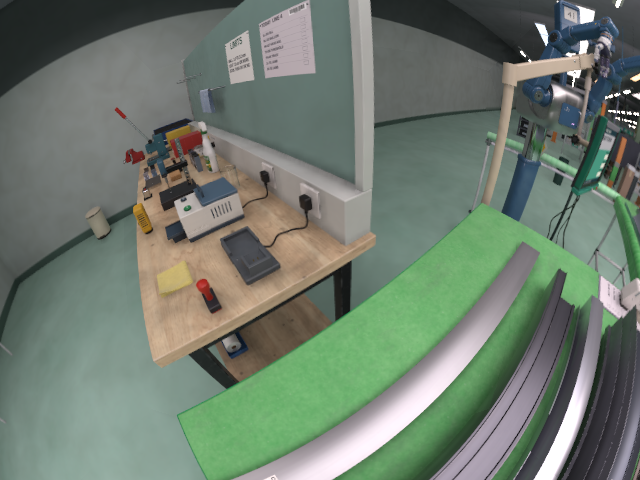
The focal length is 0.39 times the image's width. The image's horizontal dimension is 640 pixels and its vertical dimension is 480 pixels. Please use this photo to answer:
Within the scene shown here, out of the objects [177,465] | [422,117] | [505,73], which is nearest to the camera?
[505,73]

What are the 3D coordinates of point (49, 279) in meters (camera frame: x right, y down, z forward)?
(-3.459, 0.505, 1.807)

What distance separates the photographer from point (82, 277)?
182.9cm

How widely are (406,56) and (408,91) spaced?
869mm

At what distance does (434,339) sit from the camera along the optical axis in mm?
425

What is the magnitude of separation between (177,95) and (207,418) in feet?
11.31

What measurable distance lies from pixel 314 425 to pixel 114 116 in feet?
11.64

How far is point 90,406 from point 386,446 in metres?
1.87

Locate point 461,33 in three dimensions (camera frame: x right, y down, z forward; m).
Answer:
(4.357, -6.358, 4.933)

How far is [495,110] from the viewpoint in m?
8.82

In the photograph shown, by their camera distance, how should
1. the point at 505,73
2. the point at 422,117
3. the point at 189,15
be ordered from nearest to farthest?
the point at 505,73 → the point at 189,15 → the point at 422,117

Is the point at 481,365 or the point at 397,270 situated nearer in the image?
the point at 481,365

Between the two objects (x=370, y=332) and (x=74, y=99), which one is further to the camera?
(x=74, y=99)

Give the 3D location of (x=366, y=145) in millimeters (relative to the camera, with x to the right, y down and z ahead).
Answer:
(104, -211, 526)

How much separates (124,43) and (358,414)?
12.393 ft

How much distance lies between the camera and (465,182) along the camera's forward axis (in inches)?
108.04

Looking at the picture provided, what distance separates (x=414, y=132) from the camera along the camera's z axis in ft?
15.01

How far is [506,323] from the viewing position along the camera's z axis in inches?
16.47

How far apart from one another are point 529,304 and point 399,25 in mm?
5899

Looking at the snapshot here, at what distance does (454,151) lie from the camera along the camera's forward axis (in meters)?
3.67

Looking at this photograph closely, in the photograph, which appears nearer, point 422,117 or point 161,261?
point 161,261

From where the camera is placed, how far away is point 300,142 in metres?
0.75

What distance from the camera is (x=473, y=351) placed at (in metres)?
0.38
